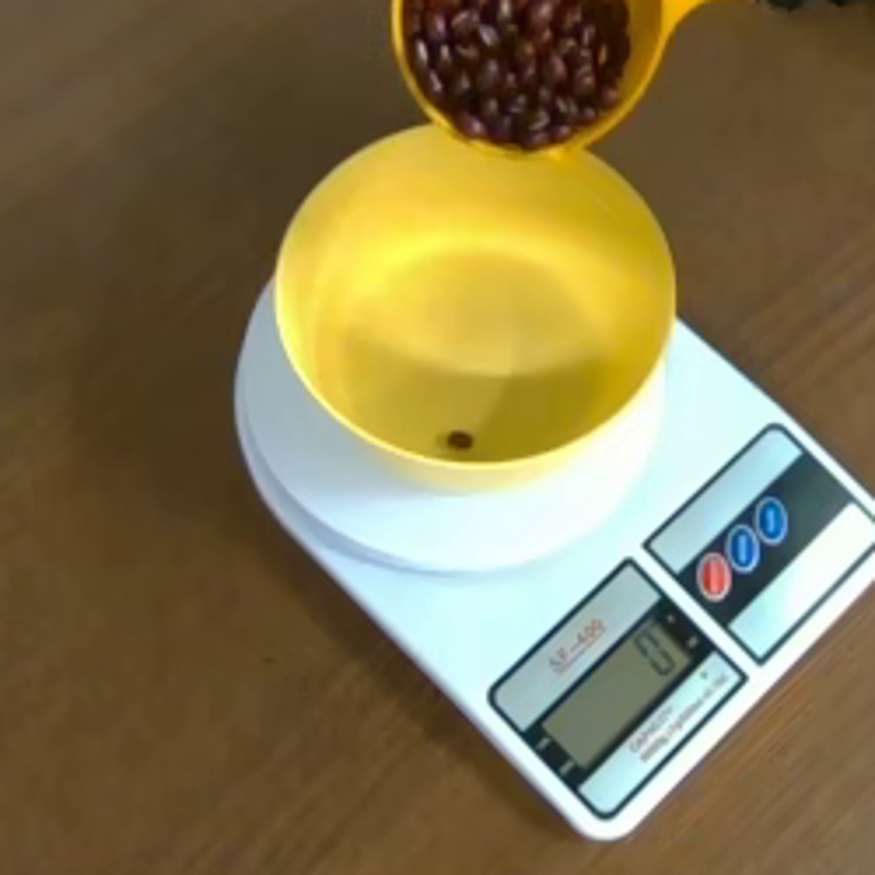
If this photo were flipped top to bottom, which half would the part of the white scale @ (607, 596) appear in, right or left?
Answer:
right
Would cropping away the left half of the photo leave the part of the white scale @ (607, 596) in it?
Answer:
yes
